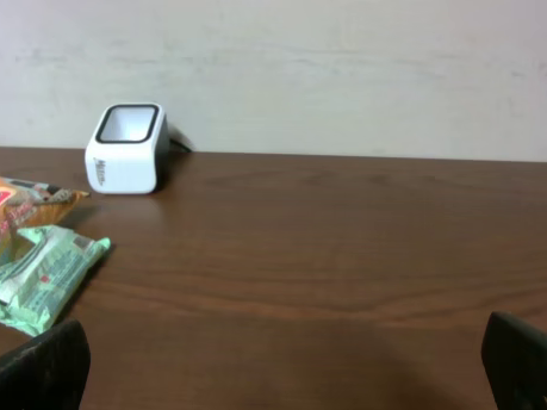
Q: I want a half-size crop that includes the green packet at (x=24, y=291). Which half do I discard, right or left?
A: Right.
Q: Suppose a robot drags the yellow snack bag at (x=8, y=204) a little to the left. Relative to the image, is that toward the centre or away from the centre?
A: Away from the centre.
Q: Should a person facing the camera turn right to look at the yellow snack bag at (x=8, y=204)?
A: Yes.
